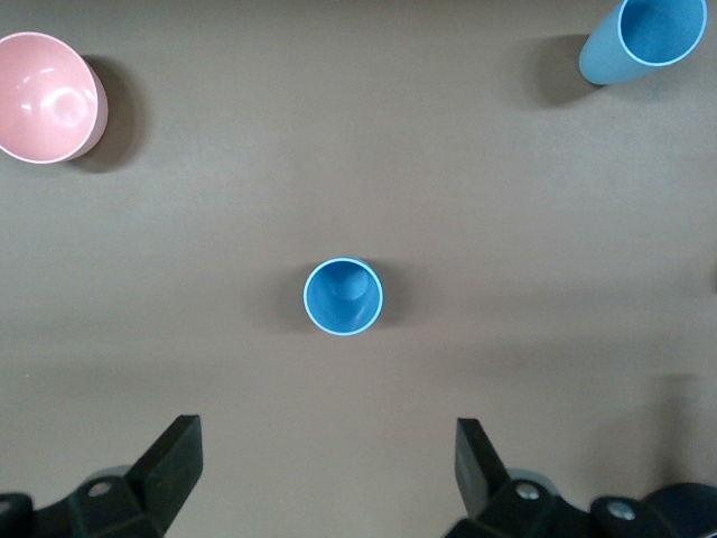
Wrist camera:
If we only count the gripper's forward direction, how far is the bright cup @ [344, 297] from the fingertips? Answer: About 0.375 m along the axis.
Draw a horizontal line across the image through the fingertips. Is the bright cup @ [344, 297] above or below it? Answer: The bright cup @ [344, 297] appears above the fingertips in the image.
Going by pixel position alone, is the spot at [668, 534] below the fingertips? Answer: Yes.
